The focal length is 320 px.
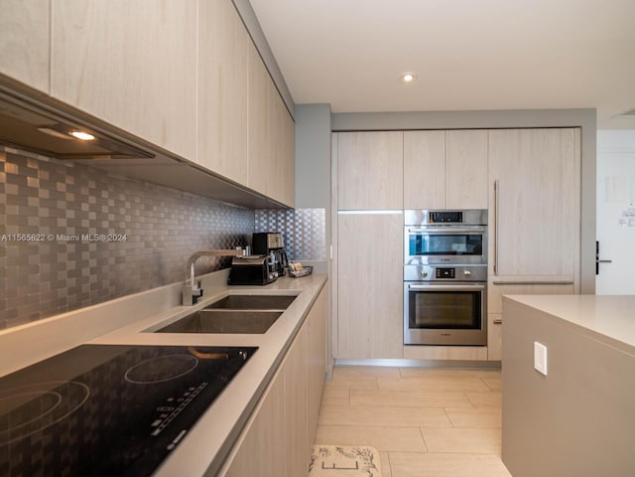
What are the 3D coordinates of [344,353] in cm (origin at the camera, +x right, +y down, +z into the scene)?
(27, 112, 314)

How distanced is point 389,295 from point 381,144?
1.46 m

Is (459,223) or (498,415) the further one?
(459,223)

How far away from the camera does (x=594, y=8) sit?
5.50ft

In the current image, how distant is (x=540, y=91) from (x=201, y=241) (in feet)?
9.54

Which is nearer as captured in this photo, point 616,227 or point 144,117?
point 144,117

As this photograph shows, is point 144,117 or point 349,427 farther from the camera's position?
point 349,427

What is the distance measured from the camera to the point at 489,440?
2029 mm

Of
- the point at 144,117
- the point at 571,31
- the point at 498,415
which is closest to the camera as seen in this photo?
the point at 144,117

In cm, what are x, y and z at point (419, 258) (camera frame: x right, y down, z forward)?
(97, 19, 309)

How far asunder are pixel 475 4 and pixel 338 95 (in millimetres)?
1267

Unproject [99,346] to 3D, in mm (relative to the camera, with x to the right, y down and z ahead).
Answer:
(-674, 333, 997)

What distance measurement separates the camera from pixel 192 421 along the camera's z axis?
0.58m

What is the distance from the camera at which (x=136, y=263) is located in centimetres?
134

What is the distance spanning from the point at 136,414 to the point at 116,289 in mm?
765

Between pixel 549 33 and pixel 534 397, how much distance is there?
200 cm

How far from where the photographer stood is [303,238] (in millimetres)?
2908

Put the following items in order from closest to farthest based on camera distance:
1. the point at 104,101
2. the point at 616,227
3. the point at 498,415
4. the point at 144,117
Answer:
the point at 104,101 < the point at 144,117 < the point at 498,415 < the point at 616,227

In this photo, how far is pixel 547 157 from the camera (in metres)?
3.03

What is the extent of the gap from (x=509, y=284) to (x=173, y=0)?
3.26m

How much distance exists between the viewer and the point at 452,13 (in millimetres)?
1708

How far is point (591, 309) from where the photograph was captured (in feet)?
4.68

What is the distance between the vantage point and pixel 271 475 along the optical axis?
89 cm
